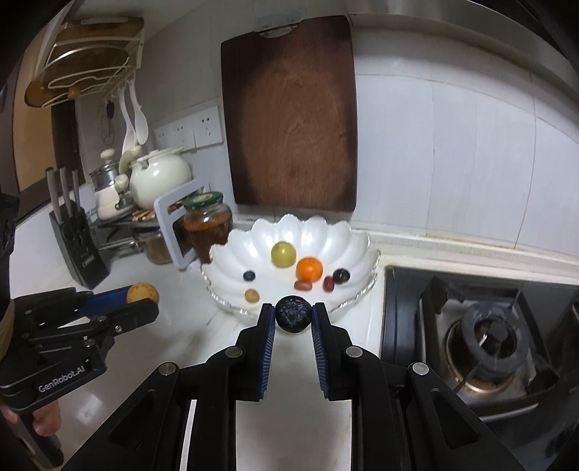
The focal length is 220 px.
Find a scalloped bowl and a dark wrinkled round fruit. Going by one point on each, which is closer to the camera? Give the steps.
Scalloped bowl: pixel (338, 247), depth ≈ 42.9 cm
Dark wrinkled round fruit: pixel (292, 309), depth ≈ 12.1 cm
Comparison: 12.1 < 42.9
Closer: dark wrinkled round fruit
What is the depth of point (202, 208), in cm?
38.6
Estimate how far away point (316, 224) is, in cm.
46.1
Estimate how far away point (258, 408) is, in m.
0.203
